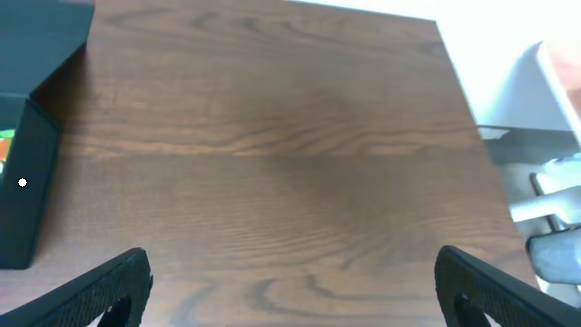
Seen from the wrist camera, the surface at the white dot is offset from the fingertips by 29 cm left.
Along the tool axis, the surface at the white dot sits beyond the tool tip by 21 cm.
